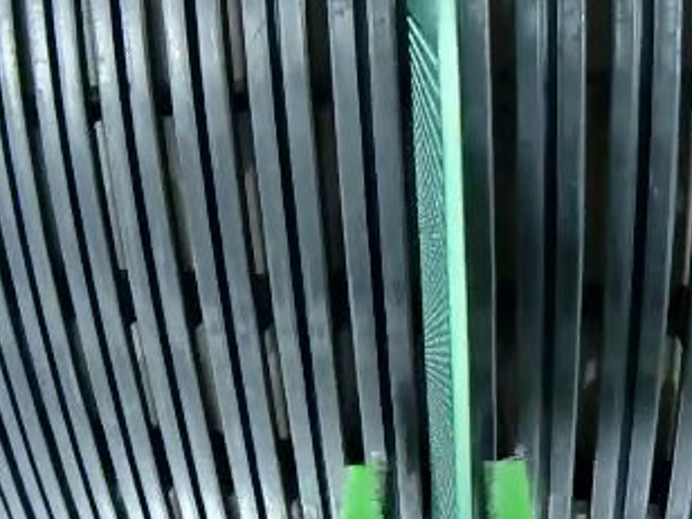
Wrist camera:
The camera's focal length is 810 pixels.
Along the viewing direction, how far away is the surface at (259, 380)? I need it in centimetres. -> 16.8 cm
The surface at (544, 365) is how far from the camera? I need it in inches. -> 6.1 in
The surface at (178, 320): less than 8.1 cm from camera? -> No
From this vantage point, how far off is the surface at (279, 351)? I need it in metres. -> 0.168 m
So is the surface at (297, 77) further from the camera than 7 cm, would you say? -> Yes
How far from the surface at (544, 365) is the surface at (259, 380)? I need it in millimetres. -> 59 mm
